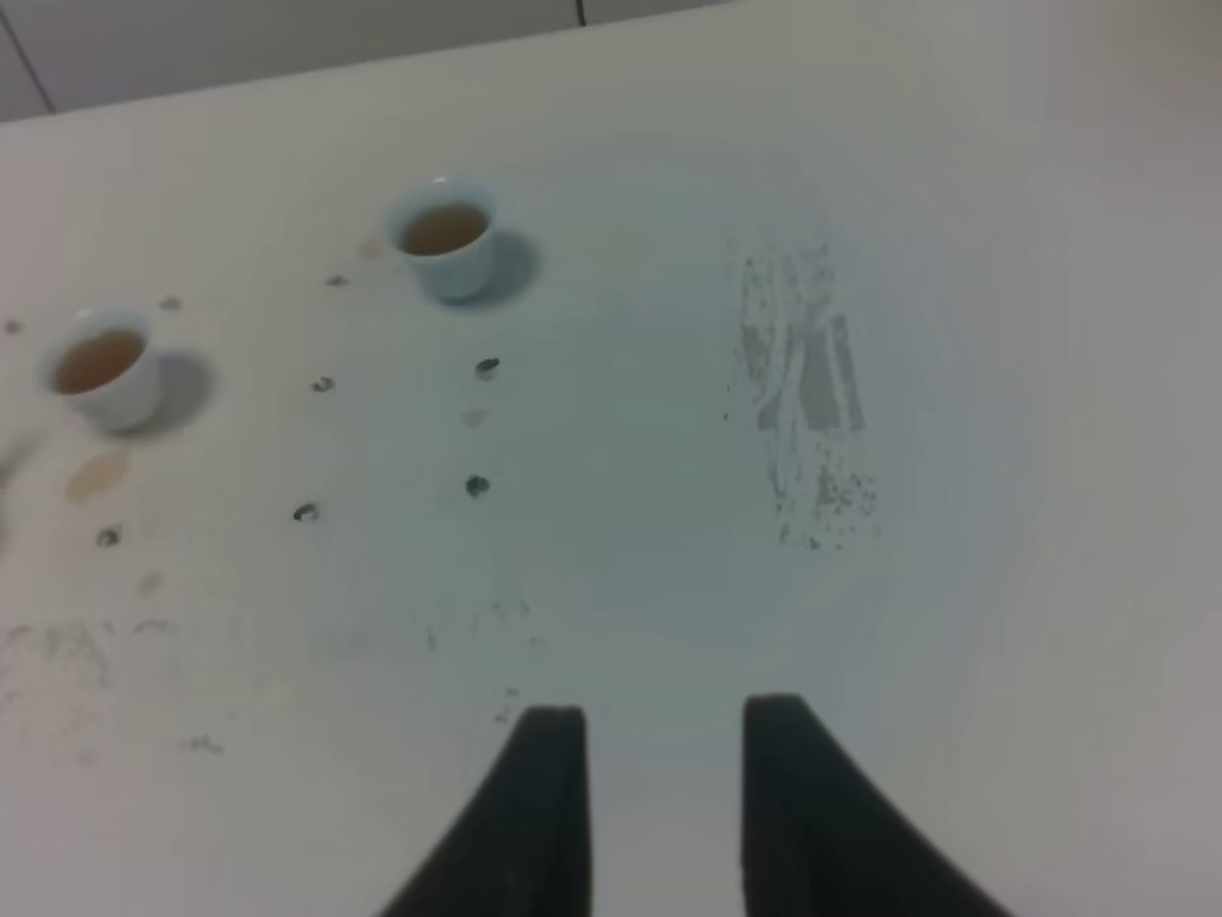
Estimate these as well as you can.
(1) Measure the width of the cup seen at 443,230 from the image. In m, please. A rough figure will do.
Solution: 0.05 metres.
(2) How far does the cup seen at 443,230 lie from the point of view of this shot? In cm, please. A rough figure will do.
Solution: 54 centimetres.
